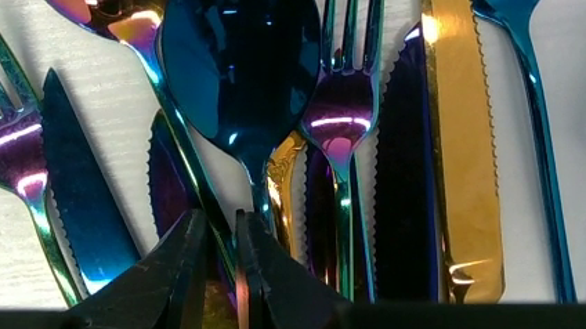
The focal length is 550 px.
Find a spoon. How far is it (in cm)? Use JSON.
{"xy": [241, 38], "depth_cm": 12.6}
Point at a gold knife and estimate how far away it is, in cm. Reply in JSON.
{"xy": [467, 201], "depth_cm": 15.4}
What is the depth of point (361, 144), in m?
0.153
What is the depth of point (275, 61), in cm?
12.8
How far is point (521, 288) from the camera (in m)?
0.167
